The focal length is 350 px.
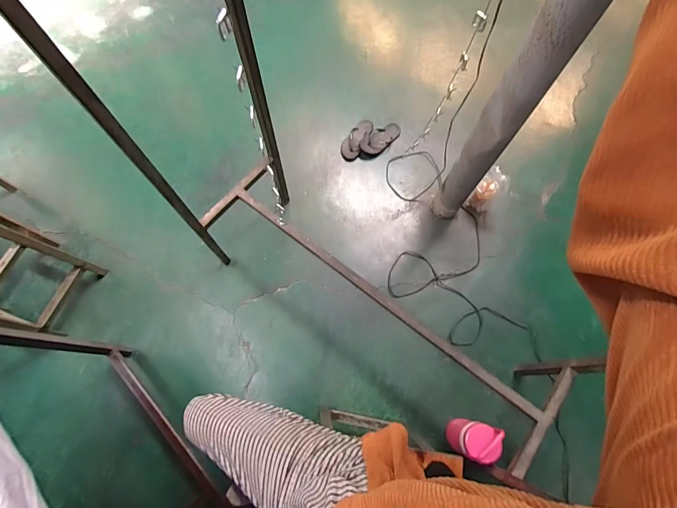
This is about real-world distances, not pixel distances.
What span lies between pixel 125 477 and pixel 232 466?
1.01m

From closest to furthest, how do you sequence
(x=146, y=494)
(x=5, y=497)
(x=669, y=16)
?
(x=669, y=16), (x=5, y=497), (x=146, y=494)

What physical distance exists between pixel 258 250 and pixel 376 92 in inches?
41.14

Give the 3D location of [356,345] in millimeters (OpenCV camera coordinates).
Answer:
(73, 363, 1392)

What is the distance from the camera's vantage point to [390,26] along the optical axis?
2.04 meters

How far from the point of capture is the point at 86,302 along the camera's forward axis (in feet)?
4.86

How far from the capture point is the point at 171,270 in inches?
63.69

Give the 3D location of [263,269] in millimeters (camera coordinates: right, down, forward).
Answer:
(-329, 67, 1538)

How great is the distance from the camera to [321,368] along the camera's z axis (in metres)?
1.37

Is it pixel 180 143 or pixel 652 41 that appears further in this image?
pixel 180 143

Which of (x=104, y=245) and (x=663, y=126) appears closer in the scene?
(x=663, y=126)

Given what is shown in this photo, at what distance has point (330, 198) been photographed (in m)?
1.62

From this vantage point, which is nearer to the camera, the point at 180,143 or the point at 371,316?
the point at 371,316

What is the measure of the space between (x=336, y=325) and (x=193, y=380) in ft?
2.07

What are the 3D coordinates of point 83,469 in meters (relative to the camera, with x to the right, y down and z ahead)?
(-0.951, 0.805, 1.311)

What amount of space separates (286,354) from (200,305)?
0.43m

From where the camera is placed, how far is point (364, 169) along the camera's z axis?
65.49 inches

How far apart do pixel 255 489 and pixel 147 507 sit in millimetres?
942

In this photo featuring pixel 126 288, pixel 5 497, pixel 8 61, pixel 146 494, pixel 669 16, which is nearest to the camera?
pixel 669 16

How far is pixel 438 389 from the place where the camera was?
1354mm

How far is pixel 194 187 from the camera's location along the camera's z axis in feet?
5.55

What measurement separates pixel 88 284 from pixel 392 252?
1.29 m

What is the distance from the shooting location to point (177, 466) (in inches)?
49.08
